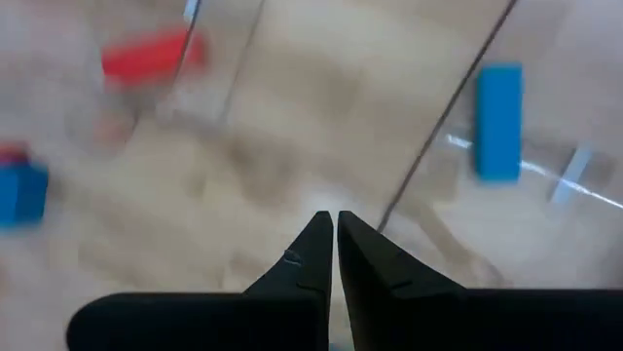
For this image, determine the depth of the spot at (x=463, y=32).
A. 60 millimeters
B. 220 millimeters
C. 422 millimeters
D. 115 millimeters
B

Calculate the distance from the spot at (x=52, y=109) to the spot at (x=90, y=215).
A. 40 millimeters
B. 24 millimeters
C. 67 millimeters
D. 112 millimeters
D

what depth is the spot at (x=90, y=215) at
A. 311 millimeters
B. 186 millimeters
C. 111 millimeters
A

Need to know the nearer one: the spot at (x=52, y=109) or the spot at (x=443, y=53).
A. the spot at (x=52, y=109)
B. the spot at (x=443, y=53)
B

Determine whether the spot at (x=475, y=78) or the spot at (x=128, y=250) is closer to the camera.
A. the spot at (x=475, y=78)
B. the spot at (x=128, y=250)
A

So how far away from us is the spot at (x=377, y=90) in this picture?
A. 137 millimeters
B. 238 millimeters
B

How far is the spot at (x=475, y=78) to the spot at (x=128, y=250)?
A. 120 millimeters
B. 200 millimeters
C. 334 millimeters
C

